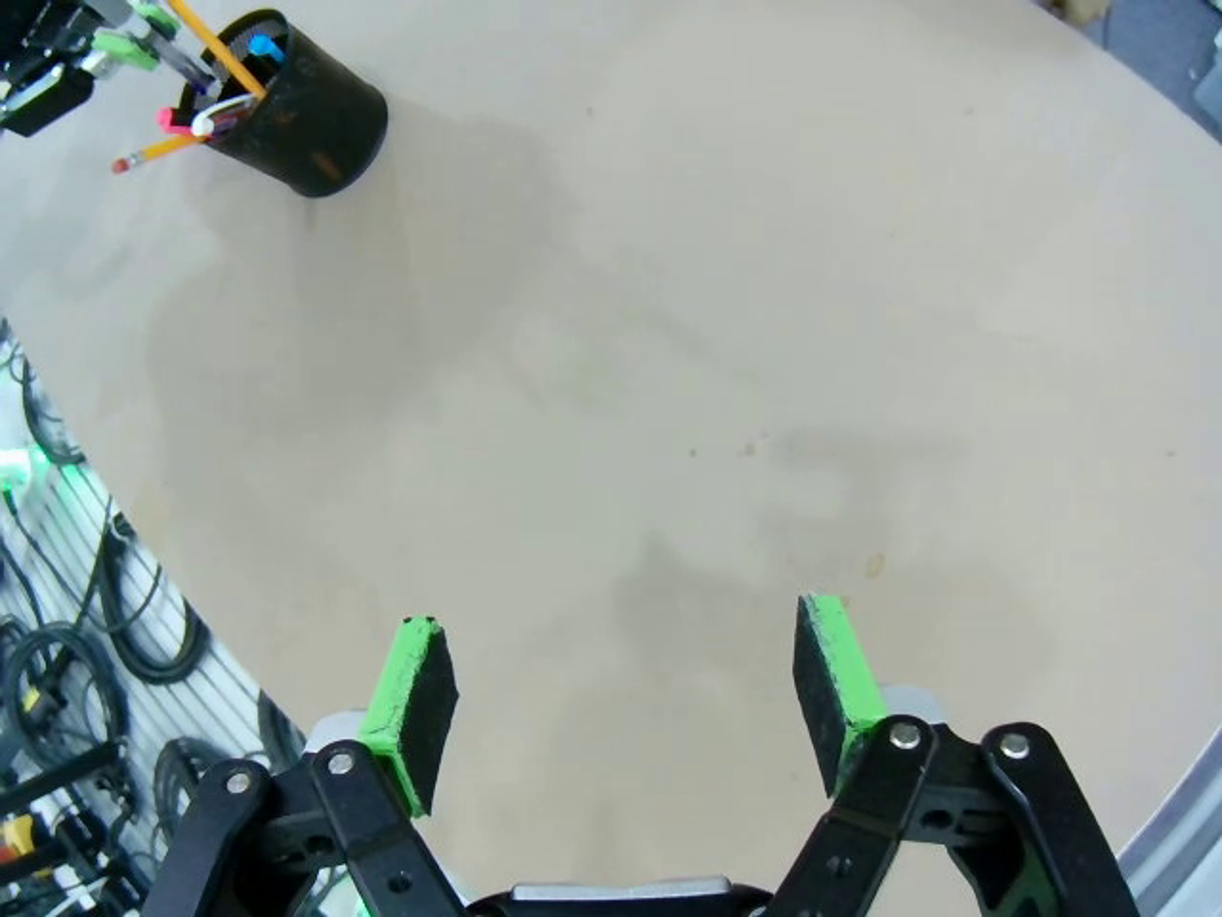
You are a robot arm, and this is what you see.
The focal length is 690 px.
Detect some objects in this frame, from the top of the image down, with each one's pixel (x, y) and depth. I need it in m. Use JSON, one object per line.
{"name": "blue pen", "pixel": [260, 44], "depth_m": 0.284}
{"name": "white pen", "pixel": [222, 115], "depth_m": 0.265}
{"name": "black pen cup", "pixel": [317, 127], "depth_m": 0.315}

